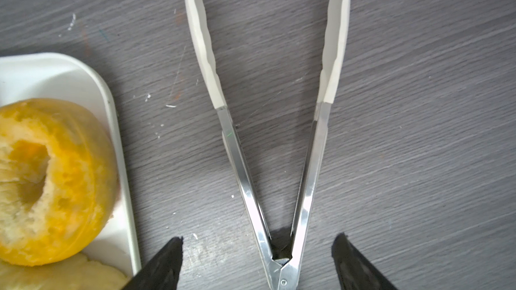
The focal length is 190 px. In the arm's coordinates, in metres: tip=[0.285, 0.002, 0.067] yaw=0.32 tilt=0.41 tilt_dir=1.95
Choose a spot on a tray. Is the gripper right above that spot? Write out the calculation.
Tray: at (45, 74)
Going straight down, the gripper lands at: (259, 203)
Offset right in the picture ≈ -0.153 m
Offset up in the picture ≈ 0.091 m
Picture right, in the arm's axes = (cos(yaw), sin(yaw)) = (cos(0.32), sin(0.32)) = (0.949, 0.315)
Picture up, in the arm's axes = (-sin(yaw), cos(yaw)) = (-0.315, 0.949)
Move = offset right × picture right + offset up × picture up = -0.153 × (0.949, 0.315) + 0.091 × (-0.315, 0.949) = (-0.174, 0.038) m
Goal = tip + move = (0.285, 0.002) + (-0.174, 0.038) = (0.111, 0.040) m
Distance to move = √((-0.174)² + 0.038²) = 0.178 m
Lined up (within 0.02 m)? 0.178 ≥ 0.02, so no
